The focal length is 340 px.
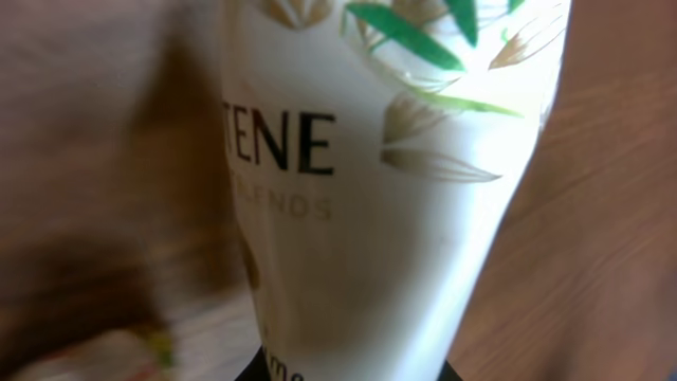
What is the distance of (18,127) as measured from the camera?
0.406 ft

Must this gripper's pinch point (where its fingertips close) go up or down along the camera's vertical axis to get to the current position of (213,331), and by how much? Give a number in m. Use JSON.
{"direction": "down", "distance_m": 0.036}

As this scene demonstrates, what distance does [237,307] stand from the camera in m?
0.173

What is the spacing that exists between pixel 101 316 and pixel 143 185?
59 mm

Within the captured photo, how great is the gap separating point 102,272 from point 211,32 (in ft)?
0.367

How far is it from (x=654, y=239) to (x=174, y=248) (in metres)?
0.481

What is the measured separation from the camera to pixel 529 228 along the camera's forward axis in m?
0.272

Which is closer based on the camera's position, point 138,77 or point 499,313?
point 138,77

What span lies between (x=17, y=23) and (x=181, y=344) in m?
0.144

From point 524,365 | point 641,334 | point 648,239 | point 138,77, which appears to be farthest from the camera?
point 641,334

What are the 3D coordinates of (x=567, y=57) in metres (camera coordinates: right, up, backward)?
(0.172, 0.101, -0.257)

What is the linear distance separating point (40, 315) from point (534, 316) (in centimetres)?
33.7

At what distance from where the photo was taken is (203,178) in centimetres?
15.6

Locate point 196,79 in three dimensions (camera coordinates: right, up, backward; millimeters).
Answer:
(-62, 48, -147)

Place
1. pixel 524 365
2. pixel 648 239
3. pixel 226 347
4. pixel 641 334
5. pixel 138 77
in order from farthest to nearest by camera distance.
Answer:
pixel 641 334 → pixel 648 239 → pixel 524 365 → pixel 226 347 → pixel 138 77

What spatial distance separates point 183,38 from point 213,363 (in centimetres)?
15.4

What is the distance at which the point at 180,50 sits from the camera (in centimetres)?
14.3

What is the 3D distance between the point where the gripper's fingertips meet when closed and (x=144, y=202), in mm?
101

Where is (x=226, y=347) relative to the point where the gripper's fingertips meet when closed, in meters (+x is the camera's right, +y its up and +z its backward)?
(-0.056, -0.046, -0.079)

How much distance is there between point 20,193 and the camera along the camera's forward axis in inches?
5.01

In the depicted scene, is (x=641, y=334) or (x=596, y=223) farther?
(x=641, y=334)

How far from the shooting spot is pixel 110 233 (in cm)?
14.2

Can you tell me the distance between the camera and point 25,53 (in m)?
0.122

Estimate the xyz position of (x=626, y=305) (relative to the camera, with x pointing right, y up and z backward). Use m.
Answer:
(0.316, -0.126, -0.374)

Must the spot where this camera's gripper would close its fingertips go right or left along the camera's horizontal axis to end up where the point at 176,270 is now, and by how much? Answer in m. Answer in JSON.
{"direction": "left", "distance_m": 0.074}

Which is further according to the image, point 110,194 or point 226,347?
point 226,347

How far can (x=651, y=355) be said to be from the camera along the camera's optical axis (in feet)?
1.401
